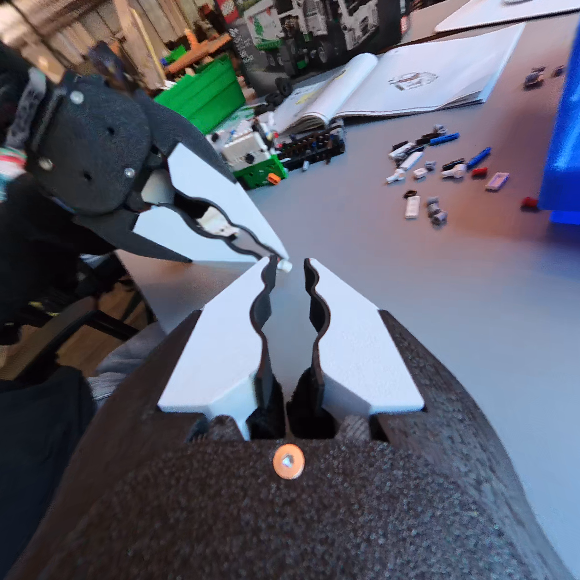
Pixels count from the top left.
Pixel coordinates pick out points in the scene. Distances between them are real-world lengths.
distance the spot at pixel column 535, row 183 and the spot at pixel column 322, row 298
19.5 cm
Which is at less depth: the spot at pixel column 10, row 94 or the spot at pixel column 53, row 180?
the spot at pixel column 10, row 94
Could you estimate how far the spot at pixel column 82, row 402 is from the camera?
33.6 cm
Report the depth value at the spot at pixel column 184, row 184.
16.3 cm
